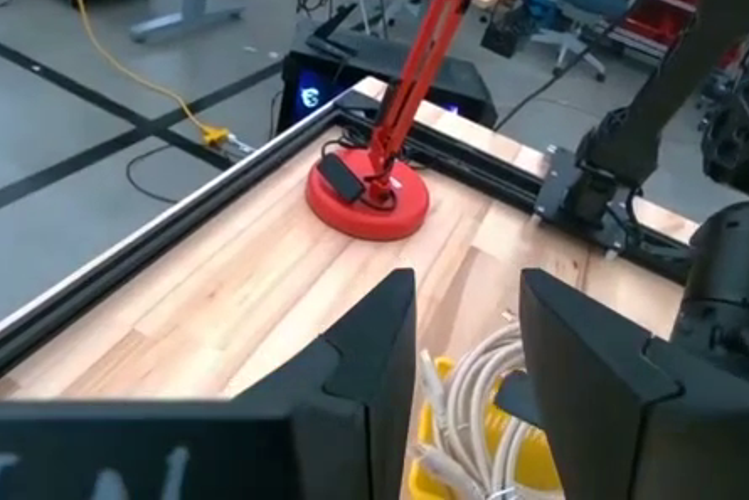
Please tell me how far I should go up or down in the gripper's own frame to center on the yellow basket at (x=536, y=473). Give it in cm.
29.1 centimeters down.
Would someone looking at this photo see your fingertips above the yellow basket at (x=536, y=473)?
Yes.
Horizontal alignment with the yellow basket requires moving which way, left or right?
Right.
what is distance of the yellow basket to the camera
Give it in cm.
42.7 centimeters.
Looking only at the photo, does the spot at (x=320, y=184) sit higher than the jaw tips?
Yes.
